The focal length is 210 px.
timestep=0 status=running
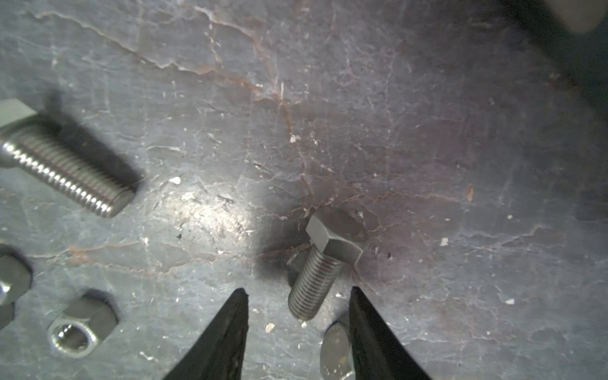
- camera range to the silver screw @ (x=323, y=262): 88 millimeters
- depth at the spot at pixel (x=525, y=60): 87 millimeters
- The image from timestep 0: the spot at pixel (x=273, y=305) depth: 115 millimeters
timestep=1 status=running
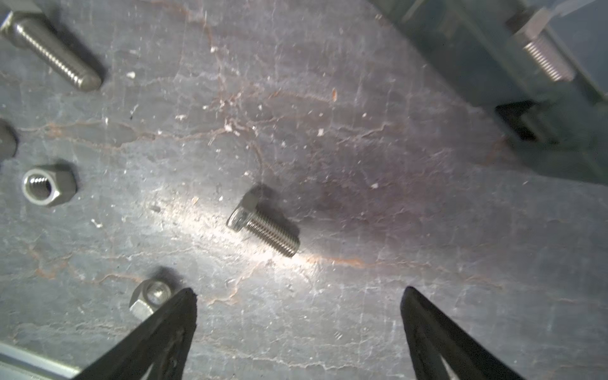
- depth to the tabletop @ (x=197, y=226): 157 millimeters
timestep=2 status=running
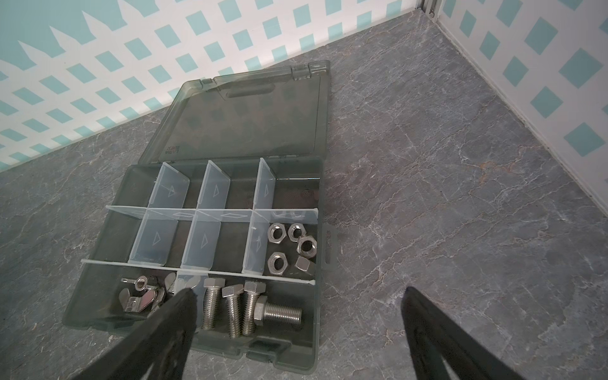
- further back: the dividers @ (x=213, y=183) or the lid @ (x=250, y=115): the lid
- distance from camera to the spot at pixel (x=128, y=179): 320 millimeters
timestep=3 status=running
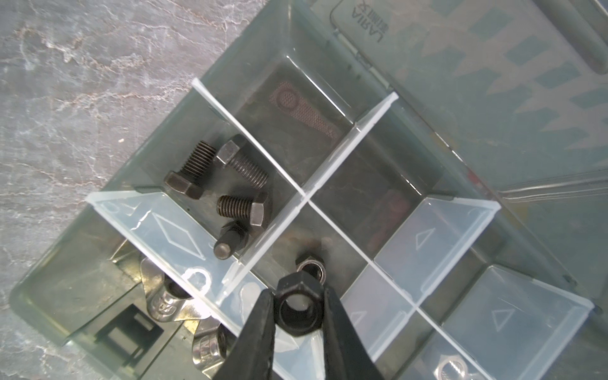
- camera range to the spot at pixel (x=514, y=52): 164 millimeters
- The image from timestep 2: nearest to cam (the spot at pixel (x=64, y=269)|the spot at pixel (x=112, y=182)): the spot at pixel (x=64, y=269)
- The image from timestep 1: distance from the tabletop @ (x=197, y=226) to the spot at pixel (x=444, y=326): 151 millimeters
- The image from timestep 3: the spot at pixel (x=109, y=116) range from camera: 148 millimeters
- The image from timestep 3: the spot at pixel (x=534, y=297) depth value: 130 millimeters
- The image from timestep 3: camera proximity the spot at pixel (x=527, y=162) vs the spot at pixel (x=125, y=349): the spot at pixel (x=125, y=349)
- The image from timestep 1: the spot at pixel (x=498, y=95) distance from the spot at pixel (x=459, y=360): 128 millimeters
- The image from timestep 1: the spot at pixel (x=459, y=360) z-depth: 61 millimeters
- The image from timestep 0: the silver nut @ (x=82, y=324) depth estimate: 104 millimeters
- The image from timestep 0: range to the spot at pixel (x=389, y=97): 90 millimeters
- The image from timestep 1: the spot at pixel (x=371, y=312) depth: 166 millimeters
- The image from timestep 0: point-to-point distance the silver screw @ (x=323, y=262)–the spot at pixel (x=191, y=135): 77 millimeters
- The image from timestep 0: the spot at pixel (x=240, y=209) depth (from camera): 102 millimeters
